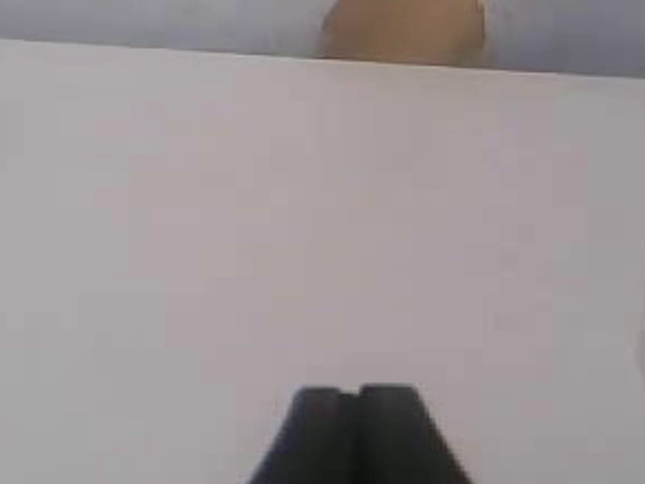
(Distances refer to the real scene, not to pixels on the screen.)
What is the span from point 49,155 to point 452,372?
0.25m

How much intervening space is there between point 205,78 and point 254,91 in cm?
3.6

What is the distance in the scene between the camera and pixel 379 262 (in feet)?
1.59

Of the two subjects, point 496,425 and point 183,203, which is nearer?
point 496,425

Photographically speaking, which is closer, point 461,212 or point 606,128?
point 461,212

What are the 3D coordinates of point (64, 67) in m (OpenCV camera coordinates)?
(-0.155, -0.105, 0.648)

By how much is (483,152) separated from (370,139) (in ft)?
0.20

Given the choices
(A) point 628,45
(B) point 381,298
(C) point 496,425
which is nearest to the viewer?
(C) point 496,425

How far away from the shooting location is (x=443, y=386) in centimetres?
41.9

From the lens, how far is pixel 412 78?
65.8cm

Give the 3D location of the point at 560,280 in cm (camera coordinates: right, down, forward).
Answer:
(10.5, 1.7, 48.1)

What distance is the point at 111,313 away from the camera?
0.45m

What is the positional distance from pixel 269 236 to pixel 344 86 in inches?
6.75

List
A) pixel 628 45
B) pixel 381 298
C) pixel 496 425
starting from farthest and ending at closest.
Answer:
pixel 628 45 > pixel 381 298 > pixel 496 425

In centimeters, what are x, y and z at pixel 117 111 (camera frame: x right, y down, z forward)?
(-11.4, -7.3, 60.0)

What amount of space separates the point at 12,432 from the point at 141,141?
21.5 cm

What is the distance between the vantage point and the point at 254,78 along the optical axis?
64.8 centimetres

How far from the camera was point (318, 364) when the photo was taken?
1.397 feet

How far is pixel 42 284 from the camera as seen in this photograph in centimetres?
46.3

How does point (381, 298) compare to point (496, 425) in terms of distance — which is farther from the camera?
point (381, 298)

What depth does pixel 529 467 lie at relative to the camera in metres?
0.39

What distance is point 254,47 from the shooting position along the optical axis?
70.3 centimetres

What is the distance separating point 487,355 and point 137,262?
0.514 ft
